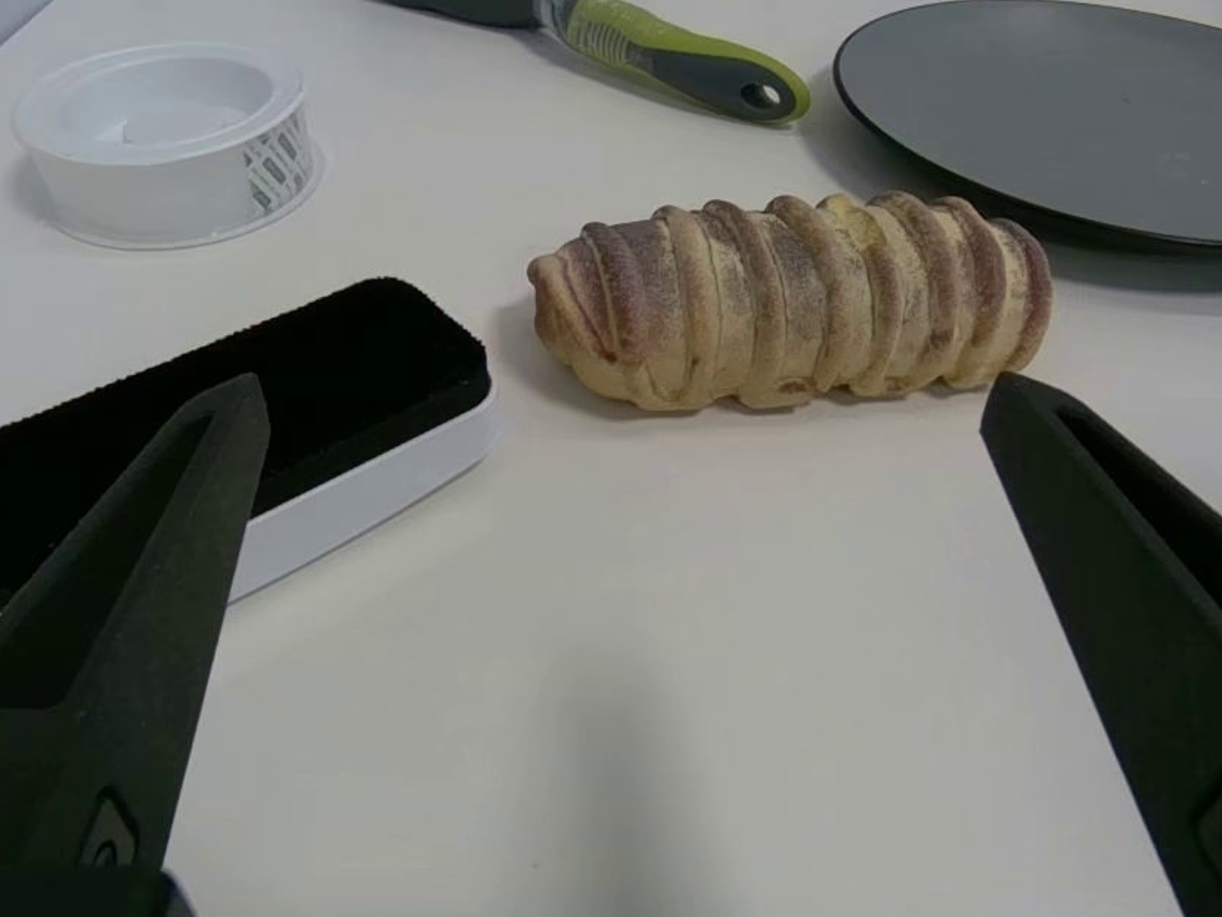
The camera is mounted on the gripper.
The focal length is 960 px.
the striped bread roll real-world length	14 centimeters
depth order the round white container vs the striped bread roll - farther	The round white container
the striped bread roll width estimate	6 centimeters
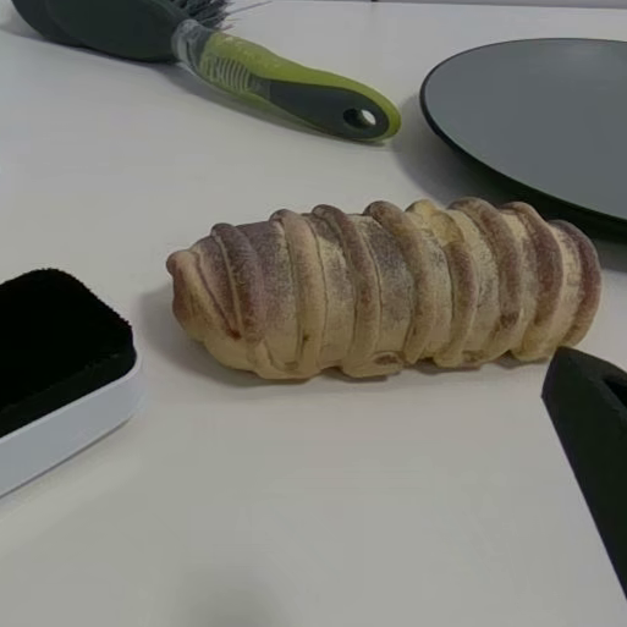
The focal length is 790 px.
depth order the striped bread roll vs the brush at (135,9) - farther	The brush
